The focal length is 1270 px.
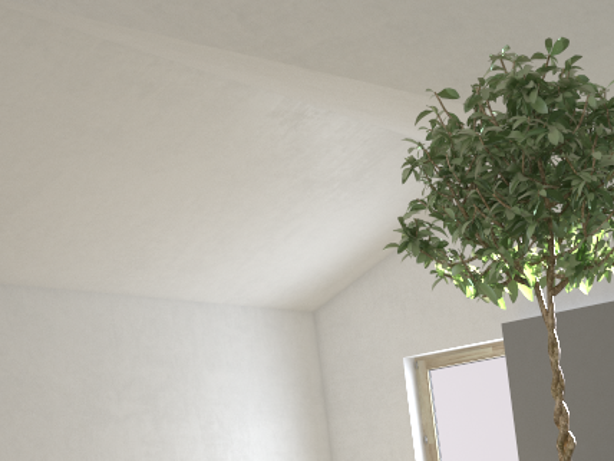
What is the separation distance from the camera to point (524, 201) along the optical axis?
3.48 metres

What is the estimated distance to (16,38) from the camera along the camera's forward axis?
25.1ft

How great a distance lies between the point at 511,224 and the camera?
11.1 feet

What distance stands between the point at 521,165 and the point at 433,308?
27.8ft

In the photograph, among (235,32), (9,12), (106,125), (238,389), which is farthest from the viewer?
(238,389)

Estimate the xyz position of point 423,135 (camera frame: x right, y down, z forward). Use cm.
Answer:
(91, -73, 1007)

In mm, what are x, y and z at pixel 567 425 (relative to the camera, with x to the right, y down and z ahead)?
(727, 540, 3502)

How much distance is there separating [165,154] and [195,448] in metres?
3.00

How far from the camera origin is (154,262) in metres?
10.6

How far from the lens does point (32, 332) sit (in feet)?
33.0

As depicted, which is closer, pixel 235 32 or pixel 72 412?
pixel 235 32

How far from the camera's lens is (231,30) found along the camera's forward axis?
696cm

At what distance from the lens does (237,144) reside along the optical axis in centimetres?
955

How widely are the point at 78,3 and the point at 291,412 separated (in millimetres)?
6077

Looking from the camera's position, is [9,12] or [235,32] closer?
[235,32]

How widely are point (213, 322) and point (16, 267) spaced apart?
2.30 metres

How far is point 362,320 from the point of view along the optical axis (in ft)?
41.0

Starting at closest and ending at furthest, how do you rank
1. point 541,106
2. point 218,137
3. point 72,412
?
point 541,106 < point 218,137 < point 72,412

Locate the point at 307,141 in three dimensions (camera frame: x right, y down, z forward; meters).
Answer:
(0.02, -0.65, 9.90)

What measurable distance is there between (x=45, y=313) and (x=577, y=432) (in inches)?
174

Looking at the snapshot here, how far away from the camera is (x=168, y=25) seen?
23.0 feet

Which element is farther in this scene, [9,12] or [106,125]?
[106,125]

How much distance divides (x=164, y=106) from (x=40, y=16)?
1452mm
